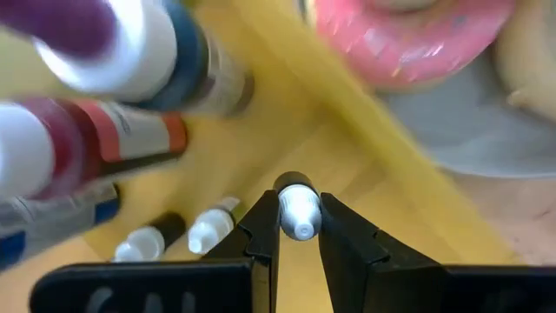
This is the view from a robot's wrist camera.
distance camera the surface at (101, 256)
Use cm. Just the number. -> 18
Tell me how far into the scene the surface at (85, 289) sits, measured from the camera. Use cm. Just the number. -> 3
Is the surface at (237, 214) nearer to the camera than the surface at (135, 112), or the other way round? -> surface at (135, 112)
What's the range from the camera to the surface at (146, 251) (cm)? Just the number. -> 13
Answer this for the image: the surface at (216, 250) closer to the camera than the surface at (236, 144)? (Y/N) -> Y
